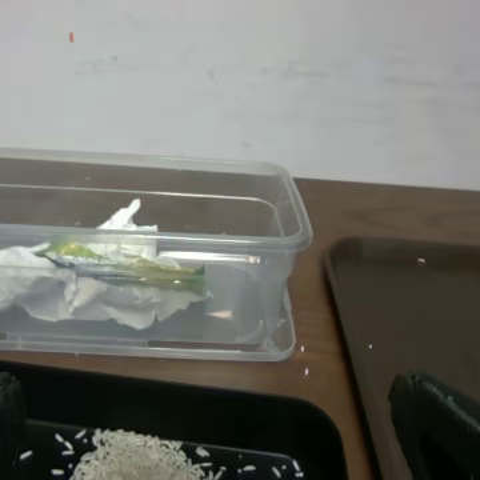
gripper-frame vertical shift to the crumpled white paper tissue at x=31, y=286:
down by 8.6 centimeters
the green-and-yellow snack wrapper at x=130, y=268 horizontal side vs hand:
left
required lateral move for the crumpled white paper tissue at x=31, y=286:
left
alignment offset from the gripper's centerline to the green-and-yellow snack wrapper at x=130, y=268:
left by 5.0 centimeters and down by 6.9 centimeters
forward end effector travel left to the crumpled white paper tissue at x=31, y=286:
18.0 centimeters
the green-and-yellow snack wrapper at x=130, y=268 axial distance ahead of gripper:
17.6 centimeters
